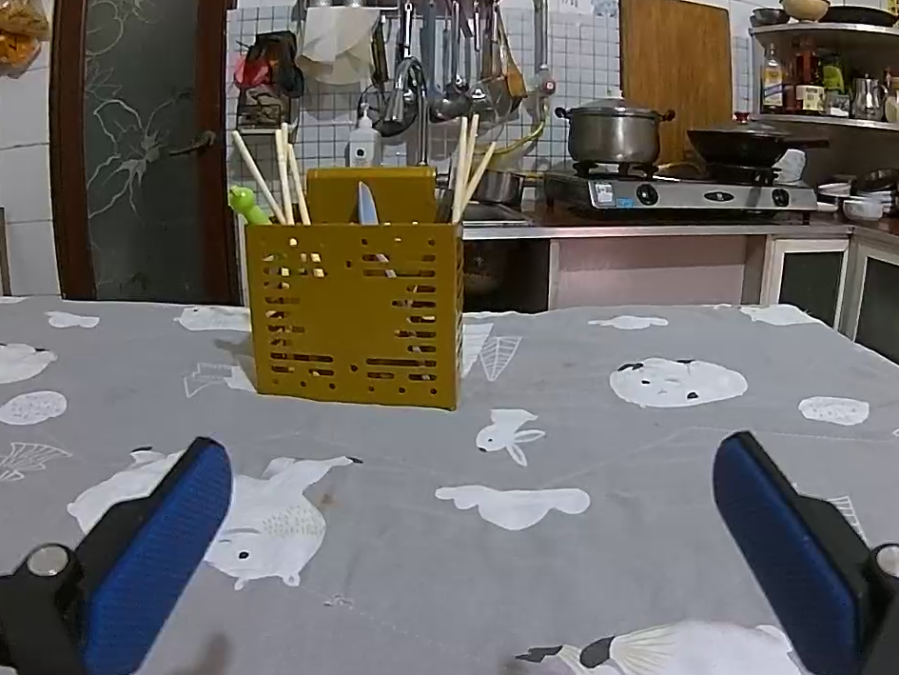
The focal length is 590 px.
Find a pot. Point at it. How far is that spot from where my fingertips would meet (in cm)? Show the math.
Where the fingertips would meet: at (473, 427), depth ≈ 12.9 cm
Pot: at (607, 131), depth ≈ 141.3 cm
Forward = object depth - fingertip depth = 141.3 - 12.9 = 128.4 cm
Right of the fingertips ≈ 34.4 cm
Down from the fingertips ≈ -36.9 cm
Total distance = sqrt(forward^2 + right^2 + down^2) = sqrt(128.4^2 + 34.4^2 + (-36.9)^2) = 138.0 cm
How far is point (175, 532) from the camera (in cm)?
8.1
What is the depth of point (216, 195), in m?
1.639
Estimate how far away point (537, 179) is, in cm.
168.9
